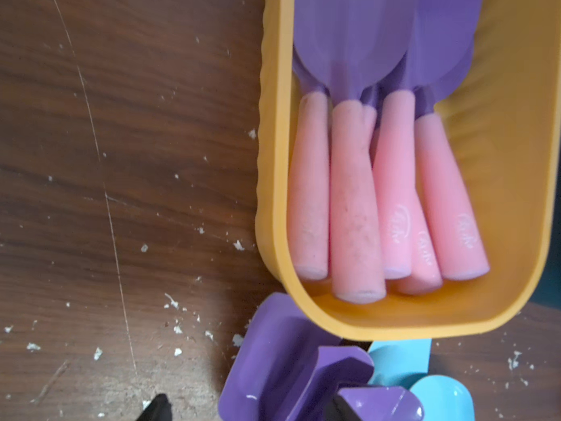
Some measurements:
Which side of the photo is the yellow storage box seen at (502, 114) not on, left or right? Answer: left
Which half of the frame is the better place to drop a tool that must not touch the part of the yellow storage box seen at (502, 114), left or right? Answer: left
